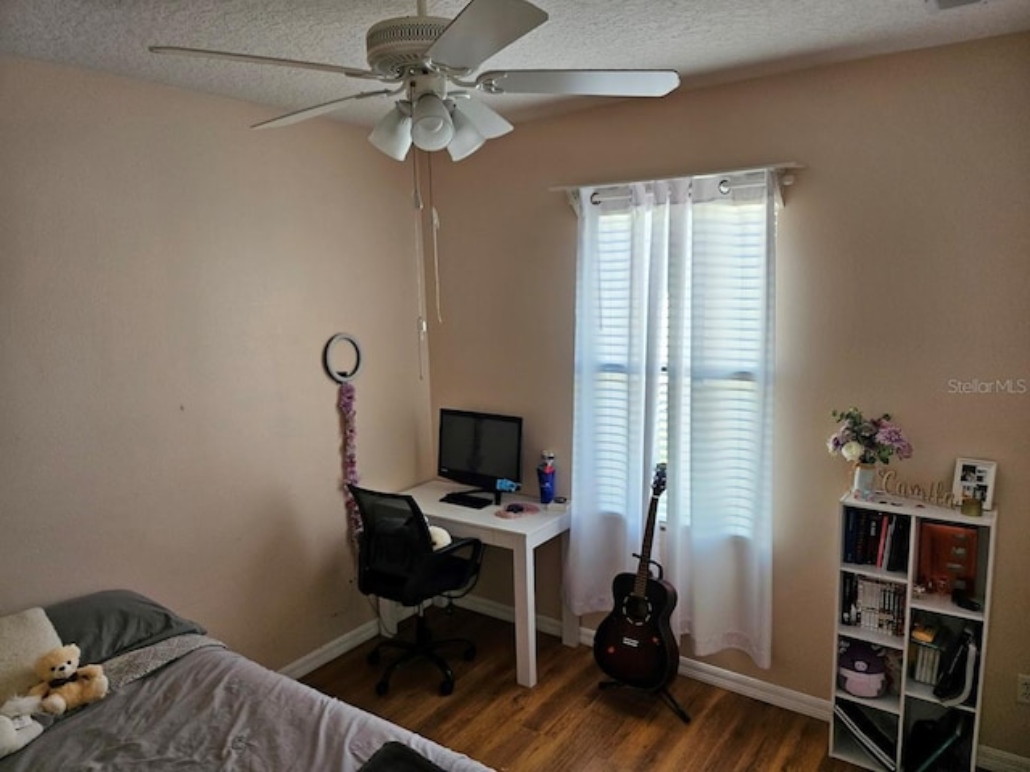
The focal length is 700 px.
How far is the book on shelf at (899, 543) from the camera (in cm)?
249.4
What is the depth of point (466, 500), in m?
3.54
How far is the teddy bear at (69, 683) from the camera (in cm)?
210.2
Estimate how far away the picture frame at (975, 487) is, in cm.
242.4
